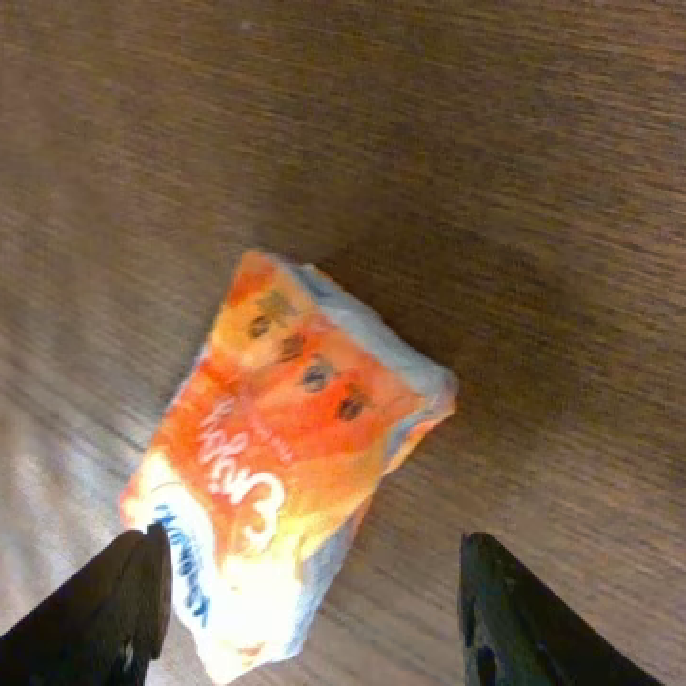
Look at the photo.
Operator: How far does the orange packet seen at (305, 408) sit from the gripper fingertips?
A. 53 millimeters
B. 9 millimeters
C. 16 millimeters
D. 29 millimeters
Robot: D
